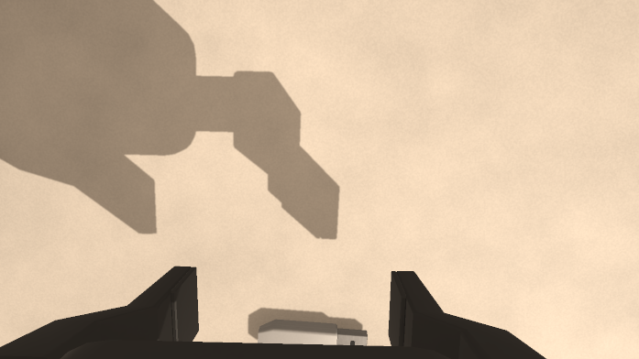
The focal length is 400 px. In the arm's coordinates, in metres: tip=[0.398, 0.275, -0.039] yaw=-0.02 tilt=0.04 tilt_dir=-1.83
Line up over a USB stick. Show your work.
USB stick: pixel (309, 333)
Going straight down, the gripper lands at: (301, 261)
Gap right in the picture ≈ 0.004 m
Gap up in the picture ≈ -0.026 m
Picture right, in the arm's axes = (cos(yaw), sin(yaw)) = (cos(-0.02), sin(-0.02)) = (1.000, -0.020)
Picture up, in the arm's axes = (-sin(yaw), cos(yaw)) = (0.020, 1.000)
Move = gap right · picture right + gap up · picture up = 0.004 · (1.000, -0.020) + (-0.026) · (0.020, 1.000) = (0.003, -0.026) m
New position = tip + move = (0.398, 0.275) + (0.003, -0.026) = (0.401, 0.249) m
Length of the move = √(0.003² + (-0.026)²) = 0.026 m
Already lined up (within 0.02 m)? 0.026 ≥ 0.02, so no
